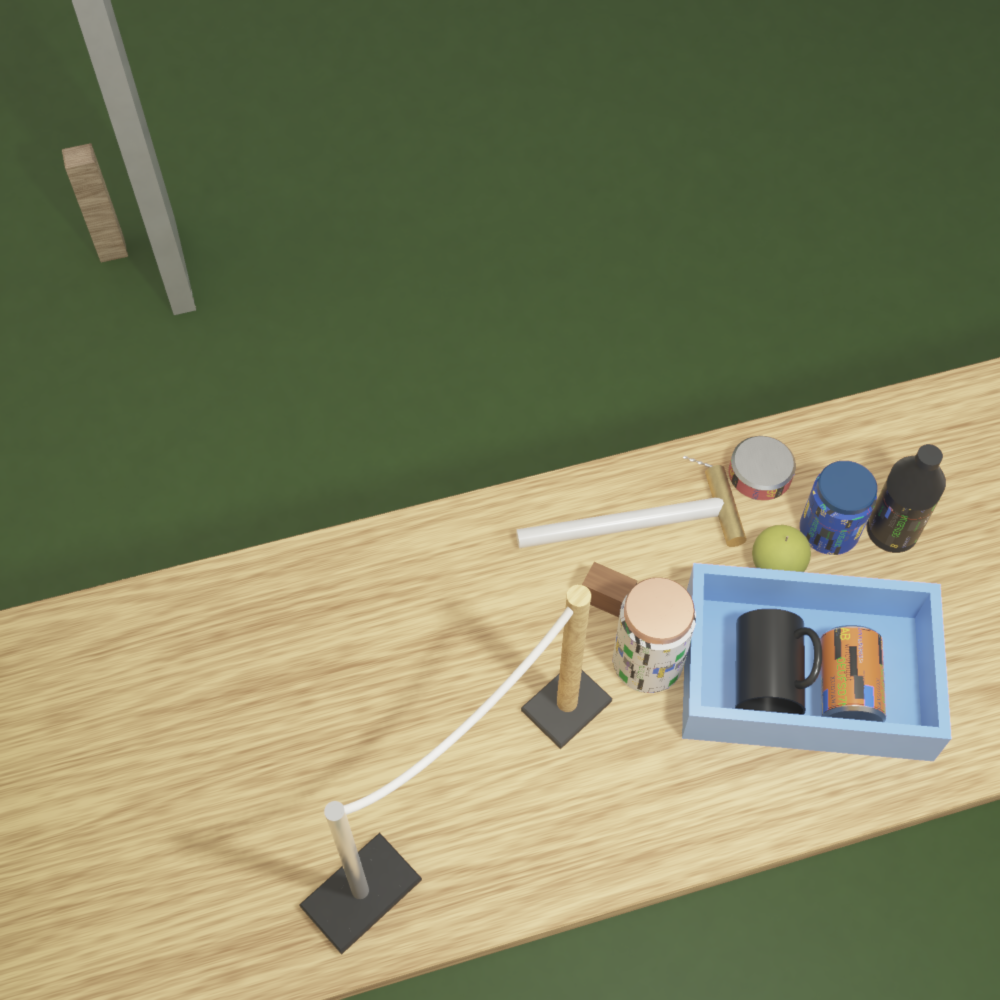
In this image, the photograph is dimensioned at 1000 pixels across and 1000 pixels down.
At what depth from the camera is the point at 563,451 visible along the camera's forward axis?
112.45 inches

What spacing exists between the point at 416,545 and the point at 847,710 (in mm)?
577

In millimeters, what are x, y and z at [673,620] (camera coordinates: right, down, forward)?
(198, 137, 1585)

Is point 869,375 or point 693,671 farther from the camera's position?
point 869,375

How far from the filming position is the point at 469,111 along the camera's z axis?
3.347 m

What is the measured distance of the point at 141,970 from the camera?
1.538 metres

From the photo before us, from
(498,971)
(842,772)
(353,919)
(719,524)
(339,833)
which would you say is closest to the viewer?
(339,833)

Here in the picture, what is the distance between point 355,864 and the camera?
145.2cm

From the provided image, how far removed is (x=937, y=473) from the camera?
1.680m

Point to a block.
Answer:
(607, 588)

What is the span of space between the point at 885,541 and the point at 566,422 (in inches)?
46.48

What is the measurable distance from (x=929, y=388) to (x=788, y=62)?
5.784 ft

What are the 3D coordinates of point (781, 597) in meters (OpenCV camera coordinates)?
(0.352, 0.122, 1.739)

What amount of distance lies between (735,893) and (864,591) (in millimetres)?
897

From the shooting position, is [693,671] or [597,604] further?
[597,604]

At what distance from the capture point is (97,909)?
157.2 cm

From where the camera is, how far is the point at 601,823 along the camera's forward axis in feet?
5.321

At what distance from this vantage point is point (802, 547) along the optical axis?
1.737 metres
